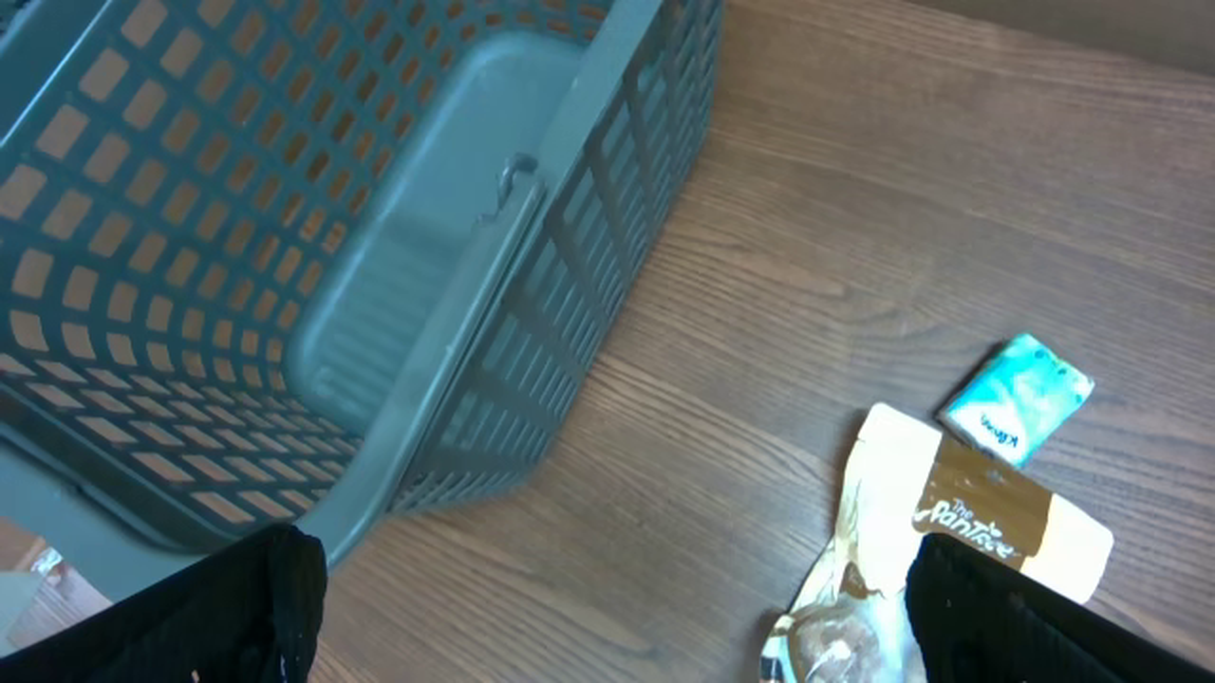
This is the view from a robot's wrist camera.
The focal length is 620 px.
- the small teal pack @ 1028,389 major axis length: 3in
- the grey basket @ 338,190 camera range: 19in
